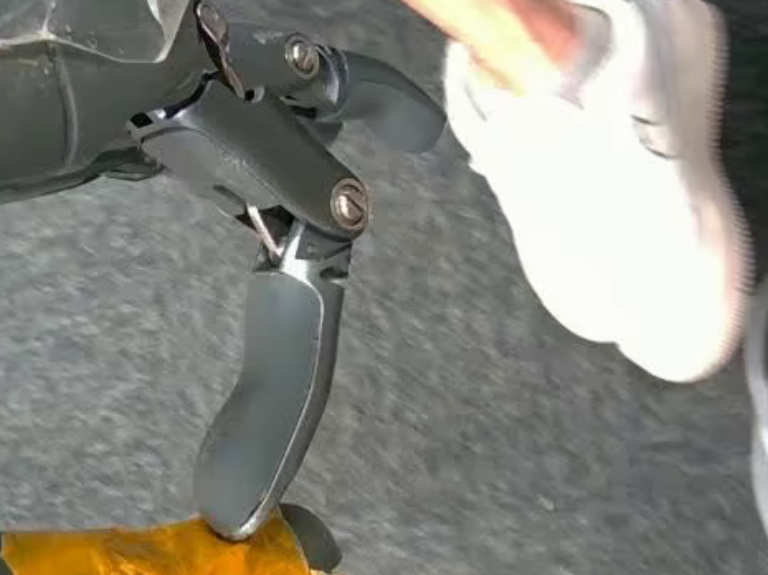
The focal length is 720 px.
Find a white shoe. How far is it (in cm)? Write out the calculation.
Location: (593, 154)
Opposite edges: (498, 197), (722, 171)
Span in the image = sqrt((722 - 498)^2 + (197 - 171)^2) = 226 px
True span: about 15.6 cm
Depth = focal length * true span / span in the image = 720 * 15.6 / 226 = 49.7 cm
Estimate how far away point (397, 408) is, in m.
0.702
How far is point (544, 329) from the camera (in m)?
0.645
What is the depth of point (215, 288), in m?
0.838
